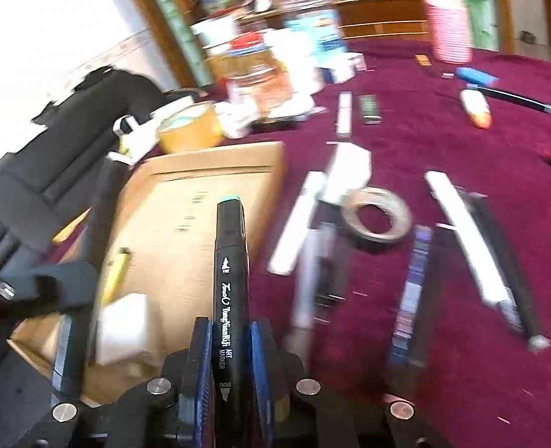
Q1. Which one is more distant from the lens: the spot at x=356, y=423 or the spot at x=351, y=358? Answer in a sentence.
A1. Ranking the spot at x=356, y=423 and the spot at x=351, y=358 by depth, the farther comes out as the spot at x=351, y=358.

Q2. Let me know the depth of the spot at x=312, y=113. Answer in mm. Answer in a sentence.
A2. The spot at x=312, y=113 appears at a camera distance of 434 mm.

Q3. How far from the camera would you say the spot at x=40, y=84 is? Answer in mm. Answer in a sentence.
A3. The camera is separated from the spot at x=40, y=84 by 1060 mm.

Q4. Next, the distance between the spot at x=312, y=113 and the spot at x=351, y=358. Answer in mm. Answer in a sentence.
A4. The distance of the spot at x=312, y=113 from the spot at x=351, y=358 is about 354 mm.

Q5. Please tell me the depth of the spot at x=148, y=437 as seen from the camera. Answer in mm. Answer in a sentence.
A5. In this image, the depth of the spot at x=148, y=437 is roughly 54 mm.

Q6. How far does the spot at x=439, y=77 lie from the point of view of this shot? Answer in mm. Answer in a sentence.
A6. From the lens, the spot at x=439, y=77 is about 446 mm away.

